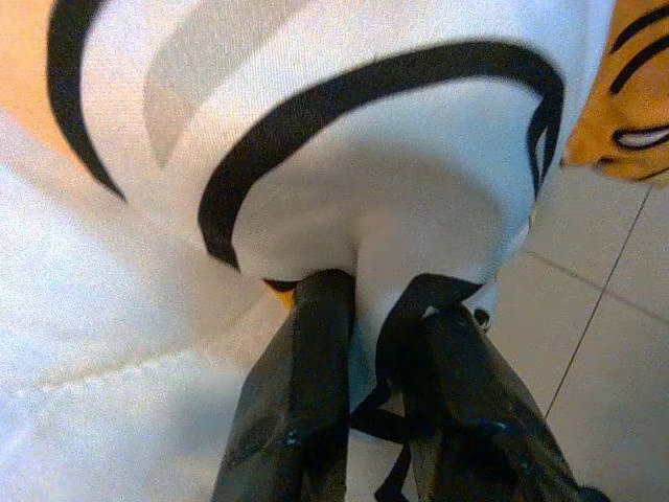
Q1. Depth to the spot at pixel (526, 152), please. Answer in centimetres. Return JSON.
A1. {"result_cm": 6.3}

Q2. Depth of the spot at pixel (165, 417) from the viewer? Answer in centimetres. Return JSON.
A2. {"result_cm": 9.6}

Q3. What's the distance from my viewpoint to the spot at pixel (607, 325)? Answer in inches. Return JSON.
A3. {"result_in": 24.3}

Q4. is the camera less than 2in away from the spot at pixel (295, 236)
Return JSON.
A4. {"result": false}

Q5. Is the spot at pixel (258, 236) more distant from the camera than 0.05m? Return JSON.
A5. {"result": true}

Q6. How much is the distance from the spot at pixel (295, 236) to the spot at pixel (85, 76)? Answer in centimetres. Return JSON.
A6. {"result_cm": 4.0}

